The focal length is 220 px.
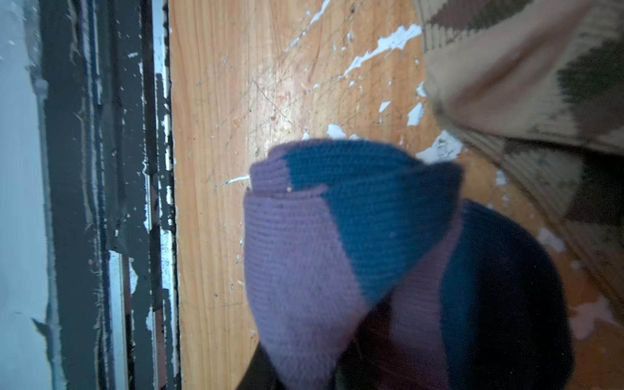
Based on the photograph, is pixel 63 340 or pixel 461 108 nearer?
pixel 461 108

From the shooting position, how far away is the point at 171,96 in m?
0.13

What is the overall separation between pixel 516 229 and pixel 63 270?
287mm

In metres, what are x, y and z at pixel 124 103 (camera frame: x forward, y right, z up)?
(0.146, -0.121, 0.053)

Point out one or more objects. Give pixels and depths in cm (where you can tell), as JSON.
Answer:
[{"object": "purple sock", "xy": [304, 253]}, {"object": "beige sock", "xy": [523, 84], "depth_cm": 7.5}]

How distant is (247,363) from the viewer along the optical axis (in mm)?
82

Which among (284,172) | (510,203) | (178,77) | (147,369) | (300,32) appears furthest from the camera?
(147,369)

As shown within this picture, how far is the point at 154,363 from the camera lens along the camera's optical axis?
0.15 metres

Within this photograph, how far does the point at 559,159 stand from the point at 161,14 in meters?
0.21

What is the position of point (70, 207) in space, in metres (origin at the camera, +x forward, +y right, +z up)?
(0.162, -0.175, -0.013)

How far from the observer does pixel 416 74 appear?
9.4 centimetres

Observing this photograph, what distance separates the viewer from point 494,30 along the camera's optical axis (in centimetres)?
7.6

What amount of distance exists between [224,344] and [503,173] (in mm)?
163

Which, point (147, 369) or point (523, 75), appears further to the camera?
point (147, 369)

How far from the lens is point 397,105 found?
0.10 metres

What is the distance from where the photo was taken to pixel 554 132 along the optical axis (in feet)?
0.24

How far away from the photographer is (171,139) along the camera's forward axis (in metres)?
0.14

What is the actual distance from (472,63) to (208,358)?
0.616ft
